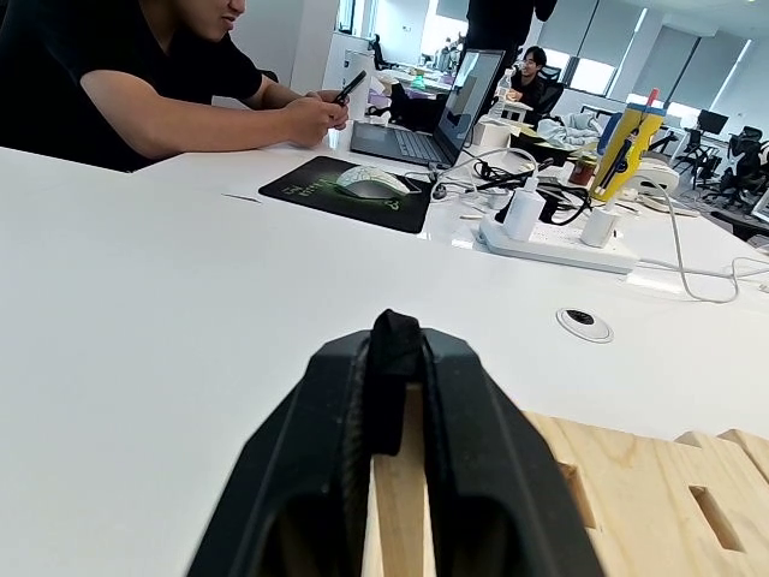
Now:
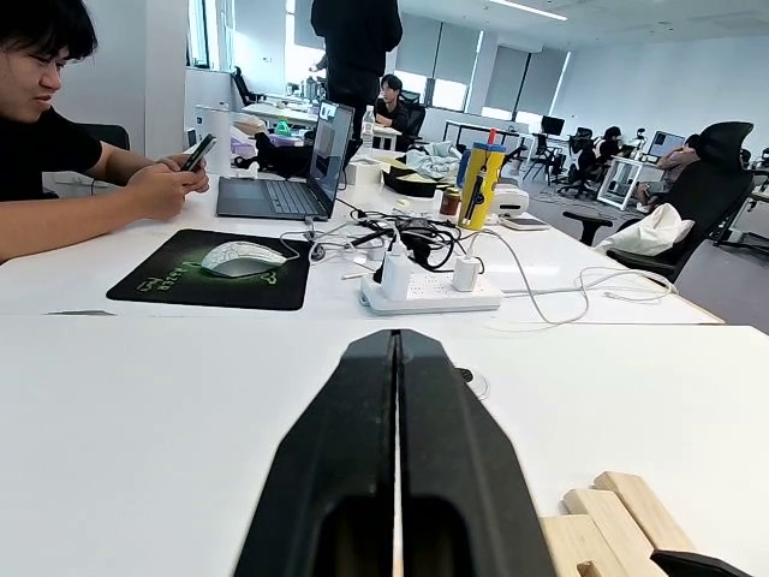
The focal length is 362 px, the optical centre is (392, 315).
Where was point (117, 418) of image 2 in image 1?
[264, 273]
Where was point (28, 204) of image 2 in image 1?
[205, 107]
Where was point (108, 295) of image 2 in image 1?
[260, 190]
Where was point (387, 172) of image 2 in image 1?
[516, 136]
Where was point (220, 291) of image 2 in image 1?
[348, 206]
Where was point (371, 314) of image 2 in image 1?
[487, 250]
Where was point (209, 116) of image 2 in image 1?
[356, 59]
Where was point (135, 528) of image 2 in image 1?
[275, 348]
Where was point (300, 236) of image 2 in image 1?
[424, 176]
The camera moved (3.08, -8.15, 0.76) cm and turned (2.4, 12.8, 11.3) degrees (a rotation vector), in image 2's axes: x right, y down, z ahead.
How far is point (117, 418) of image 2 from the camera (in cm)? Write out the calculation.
Same point in image 1: (264, 273)
Lens distortion: small
Without the rotation = (264, 273) rotated by (-2.4, -12.8, -11.3) degrees = (159, 322)
Parallax in y = 322 - 418 = -96 px
Pixels from centre = 322 - 315 = 7 px
Depth = (focal length · move down - pixels from centre · move ahead) / parallax = (362 · (-8.15) - 7 · 0.76) / (-96) = (-2950.3 - 5.32) / (-96) = -2955.62 / (-96) = 30.8 cm
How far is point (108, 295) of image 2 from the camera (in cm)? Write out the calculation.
Same point in image 1: (260, 190)
Lens distortion: small
Without the rotation = (260, 190) rotated by (-2.4, -12.8, -11.3) degrees = (137, 232)
Parallax in y = 232 - 295 = -63 px
Pixels from centre = 232 - 315 = -83 px
Depth = (focal length · move down - pixels from centre · move ahead) / parallax = (362 · (-8.15) - (-83) · 0.76) / (-63) = (-2950.3 - (-63.08)) / (-63) = -2887.22 / (-63) = 45.8 cm
